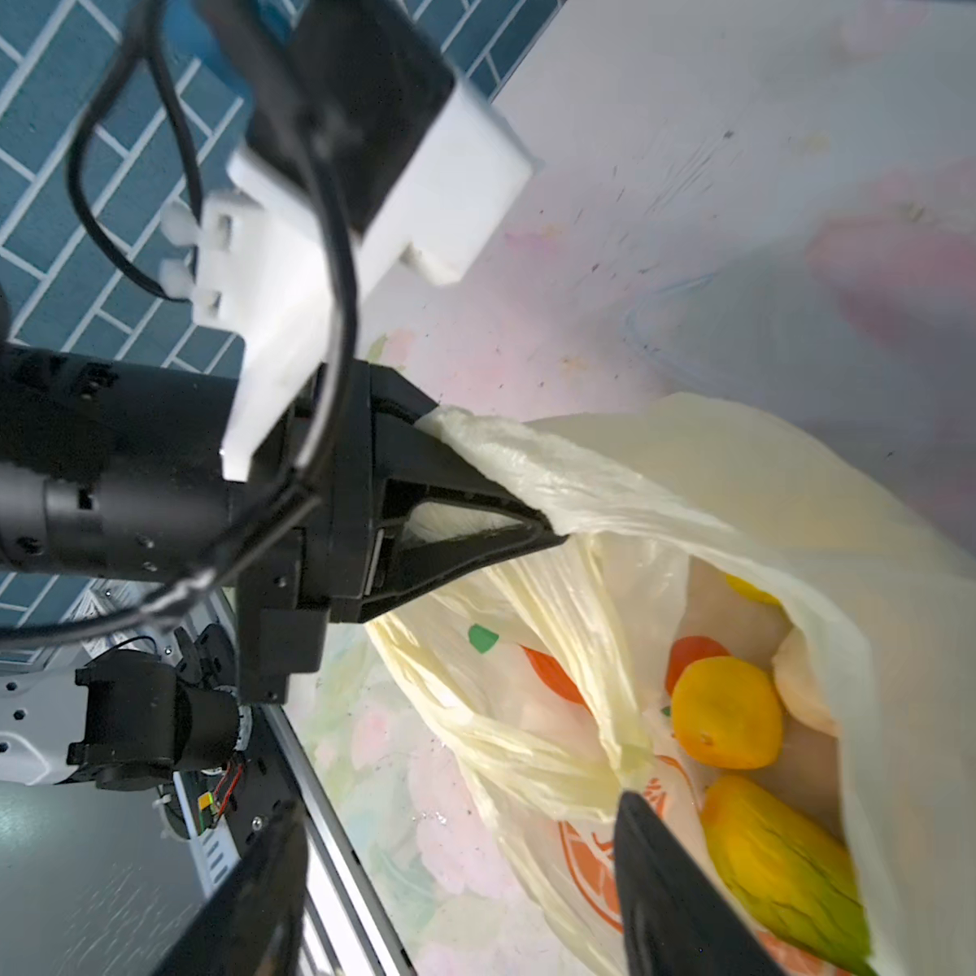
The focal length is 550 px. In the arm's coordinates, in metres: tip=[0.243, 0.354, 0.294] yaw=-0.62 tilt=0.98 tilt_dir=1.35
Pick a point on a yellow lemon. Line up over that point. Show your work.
Yellow lemon: pixel (725, 712)
Going straight down, the gripper lands at: (685, 778)
Error right in the picture ≈ 0.028 m
Error up in the picture ≈ 0.030 m
Picture right, in the arm's axes = (cos(yaw), sin(yaw)) = (cos(-0.62), sin(-0.62)) = (0.814, -0.581)
Picture up, in the arm's axes = (-sin(yaw), cos(yaw)) = (0.581, 0.814)
Move = error right × picture right + error up × picture up = 0.028 × (0.814, -0.581) + 0.030 × (0.581, 0.814) = (0.040, 0.008) m
Target = tip + move = (0.243, 0.354) + (0.040, 0.008) = (0.283, 0.362) m
Length of the move = √(0.040² + 0.008²) = 0.041 m
Lined up already (within 0.02 m)? 0.041 ≥ 0.02, so no
